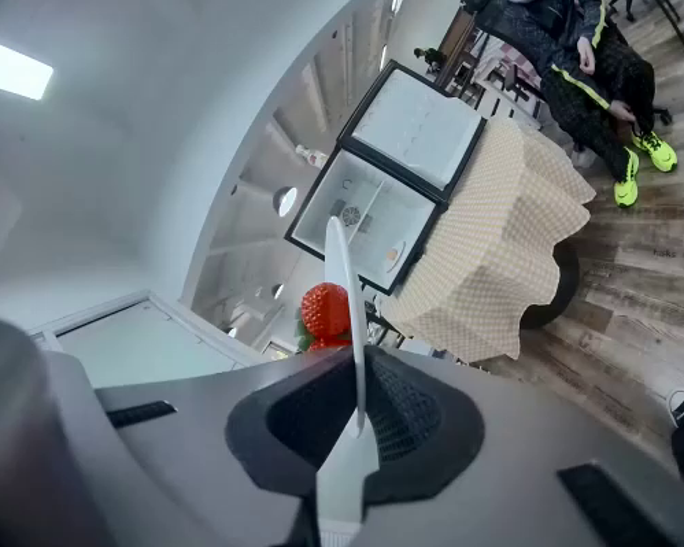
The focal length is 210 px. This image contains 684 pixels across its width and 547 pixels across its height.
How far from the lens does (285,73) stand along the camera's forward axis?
1.269 m

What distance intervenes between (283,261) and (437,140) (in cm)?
463.6

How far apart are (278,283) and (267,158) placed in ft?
9.703

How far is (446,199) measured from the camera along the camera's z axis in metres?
0.669

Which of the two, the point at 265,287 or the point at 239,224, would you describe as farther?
the point at 265,287

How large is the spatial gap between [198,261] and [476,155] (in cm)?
220.0

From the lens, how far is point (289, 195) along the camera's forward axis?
3172 millimetres

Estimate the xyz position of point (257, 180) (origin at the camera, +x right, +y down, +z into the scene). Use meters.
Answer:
(-2.022, -2.125, 4.375)

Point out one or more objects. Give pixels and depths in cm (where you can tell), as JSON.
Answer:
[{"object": "white plate", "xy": [340, 259]}, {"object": "strawberries", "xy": [324, 311], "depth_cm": 12.8}]

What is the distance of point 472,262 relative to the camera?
1.468ft

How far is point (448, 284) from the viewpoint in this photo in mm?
512

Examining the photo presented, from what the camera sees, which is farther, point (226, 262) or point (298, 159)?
point (298, 159)

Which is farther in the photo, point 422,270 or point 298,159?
point 298,159

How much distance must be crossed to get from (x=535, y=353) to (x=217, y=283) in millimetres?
5295

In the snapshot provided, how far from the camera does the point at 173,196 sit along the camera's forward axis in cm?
155.6

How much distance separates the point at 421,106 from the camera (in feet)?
1.904

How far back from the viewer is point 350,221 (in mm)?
942

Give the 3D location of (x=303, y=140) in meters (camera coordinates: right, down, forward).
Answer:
(-1.080, -3.476, 4.774)
